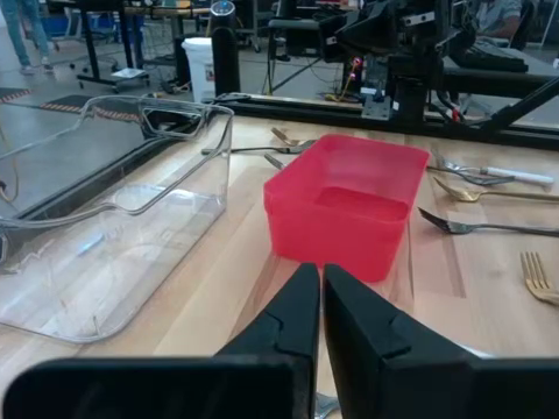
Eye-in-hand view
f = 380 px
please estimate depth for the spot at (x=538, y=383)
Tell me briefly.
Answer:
35 millimeters, roughly.
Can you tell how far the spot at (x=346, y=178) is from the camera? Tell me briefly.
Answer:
About 474 millimeters from the camera.
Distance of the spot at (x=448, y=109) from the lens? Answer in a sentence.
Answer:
I'd say 693 millimeters.
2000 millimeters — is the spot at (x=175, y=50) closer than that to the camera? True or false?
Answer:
false
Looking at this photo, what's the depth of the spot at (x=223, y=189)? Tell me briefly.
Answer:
Around 469 millimeters.
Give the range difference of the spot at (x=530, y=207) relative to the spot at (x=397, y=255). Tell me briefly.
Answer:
Close to 90 millimeters.
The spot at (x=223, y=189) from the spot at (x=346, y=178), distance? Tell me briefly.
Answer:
Approximately 155 millimeters.
